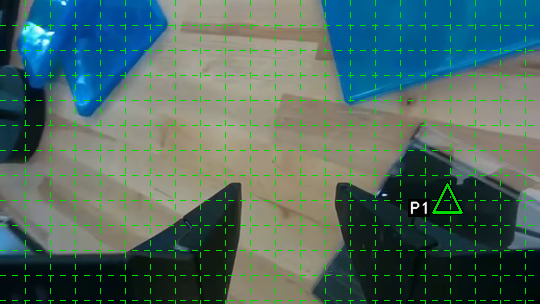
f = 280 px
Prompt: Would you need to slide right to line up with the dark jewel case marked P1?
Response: yes

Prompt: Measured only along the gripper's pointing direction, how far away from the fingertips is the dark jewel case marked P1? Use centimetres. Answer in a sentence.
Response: I'd say 5.4cm.

